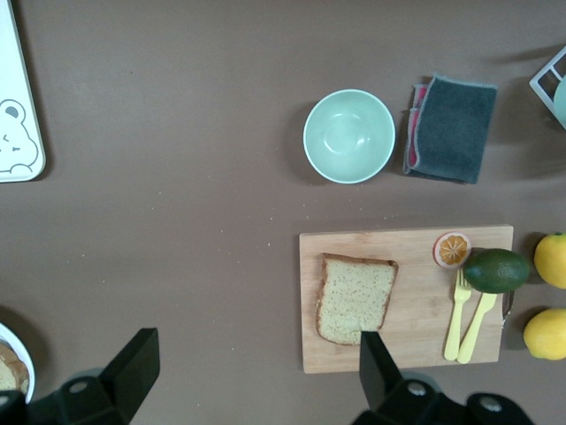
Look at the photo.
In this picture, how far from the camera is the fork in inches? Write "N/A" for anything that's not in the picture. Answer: 21.4 inches.
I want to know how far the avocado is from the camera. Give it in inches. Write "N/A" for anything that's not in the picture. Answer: 18.5 inches.
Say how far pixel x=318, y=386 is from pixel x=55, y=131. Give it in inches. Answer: 22.6 inches.
